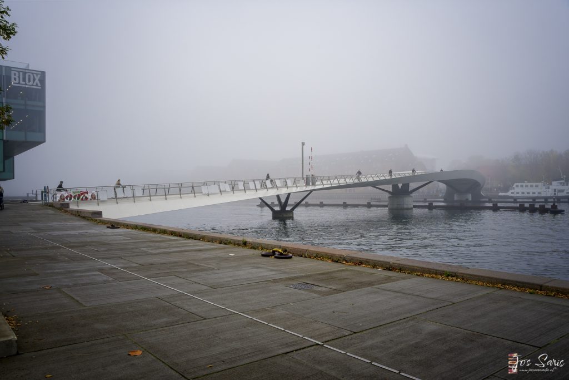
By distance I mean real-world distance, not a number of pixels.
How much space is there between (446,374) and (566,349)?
5.55 ft

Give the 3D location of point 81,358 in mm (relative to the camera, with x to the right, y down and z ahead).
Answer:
(-2177, 1810, 4711)

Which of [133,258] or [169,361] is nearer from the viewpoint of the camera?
[169,361]

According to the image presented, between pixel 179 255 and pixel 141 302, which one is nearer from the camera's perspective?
pixel 141 302

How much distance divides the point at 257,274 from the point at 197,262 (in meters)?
2.44

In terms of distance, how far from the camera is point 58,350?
195 inches

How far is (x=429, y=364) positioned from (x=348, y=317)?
1725mm

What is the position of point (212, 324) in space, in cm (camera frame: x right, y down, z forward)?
(-97, 180, 588)

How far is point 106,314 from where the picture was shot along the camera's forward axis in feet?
21.0

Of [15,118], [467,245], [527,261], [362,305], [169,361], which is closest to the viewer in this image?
[169,361]

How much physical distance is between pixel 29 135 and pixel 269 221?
41545 millimetres

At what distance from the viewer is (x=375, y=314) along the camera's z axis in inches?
250

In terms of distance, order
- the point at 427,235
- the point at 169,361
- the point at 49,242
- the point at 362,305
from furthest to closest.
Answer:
the point at 427,235, the point at 49,242, the point at 362,305, the point at 169,361

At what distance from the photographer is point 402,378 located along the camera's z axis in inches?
167

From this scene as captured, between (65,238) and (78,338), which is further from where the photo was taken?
(65,238)

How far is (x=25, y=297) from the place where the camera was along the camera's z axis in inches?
293

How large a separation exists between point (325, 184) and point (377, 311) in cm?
5889

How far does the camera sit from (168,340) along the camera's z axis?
17.3 ft

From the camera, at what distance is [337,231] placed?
50312 mm

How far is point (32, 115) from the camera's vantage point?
73438 millimetres

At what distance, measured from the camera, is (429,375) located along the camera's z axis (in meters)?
4.31

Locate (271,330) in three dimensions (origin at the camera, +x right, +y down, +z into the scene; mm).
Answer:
(-160, 1797, 5602)

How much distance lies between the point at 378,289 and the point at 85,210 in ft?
91.9
